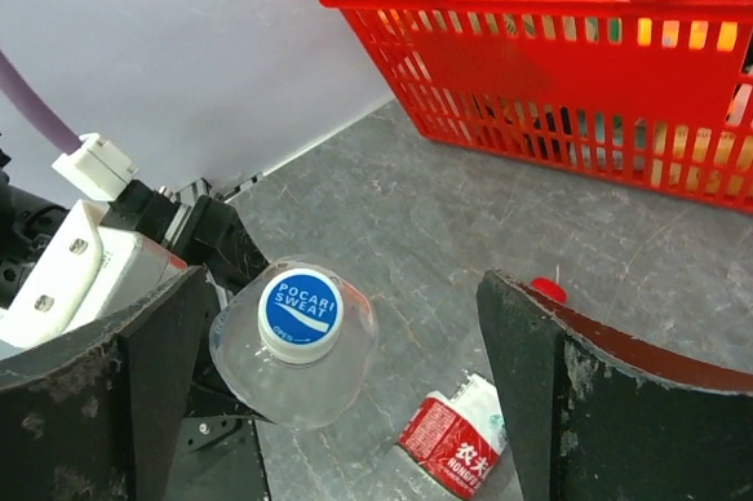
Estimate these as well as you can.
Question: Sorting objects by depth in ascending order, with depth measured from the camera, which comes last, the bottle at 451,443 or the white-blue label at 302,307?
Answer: The bottle.

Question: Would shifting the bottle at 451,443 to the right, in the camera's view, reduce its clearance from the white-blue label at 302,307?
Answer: No.

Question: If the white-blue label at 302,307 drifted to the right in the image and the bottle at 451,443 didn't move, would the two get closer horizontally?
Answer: Yes.

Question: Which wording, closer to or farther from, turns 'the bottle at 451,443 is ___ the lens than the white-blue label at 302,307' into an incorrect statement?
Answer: Closer to.

